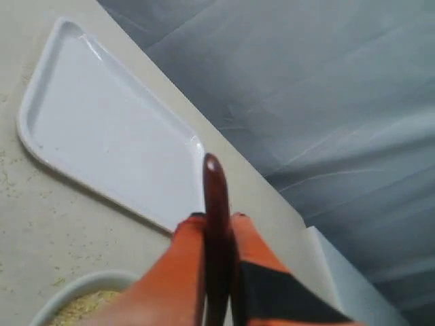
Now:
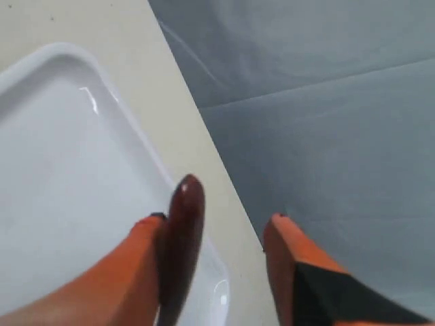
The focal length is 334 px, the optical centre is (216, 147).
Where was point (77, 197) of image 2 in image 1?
[102, 89]
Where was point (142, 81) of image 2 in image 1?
[101, 32]
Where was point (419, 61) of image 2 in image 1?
out of view
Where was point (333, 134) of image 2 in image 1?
[235, 34]
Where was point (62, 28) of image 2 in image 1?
[55, 11]
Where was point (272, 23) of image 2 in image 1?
out of view
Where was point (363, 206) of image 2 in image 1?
[276, 78]
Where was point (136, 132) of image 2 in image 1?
[113, 56]
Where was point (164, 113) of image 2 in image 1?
[122, 48]
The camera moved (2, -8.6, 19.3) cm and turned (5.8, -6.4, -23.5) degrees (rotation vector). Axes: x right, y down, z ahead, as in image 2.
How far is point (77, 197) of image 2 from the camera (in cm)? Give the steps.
In image 1: (102, 89)
Lens distortion: small
Without the rotation = (102, 89) rotated by (-5.8, 6.4, 23.5) degrees = (167, 92)
Shift in y = 92 - 197 = -105 px
Pixels from centre = 92 - 147 = -55 px
Depth = (focal length * move down - pixels from centre * move ahead) / shift = (334 * (-8.6) - (-55) * 19.3) / (-105) = (-2872.4 - (-1061.5)) / (-105) = -1810.9 / (-105) = 17.2 cm
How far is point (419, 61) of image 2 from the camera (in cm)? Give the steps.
In image 1: out of view, so can't triangulate
Estimated depth: about 35.9 cm
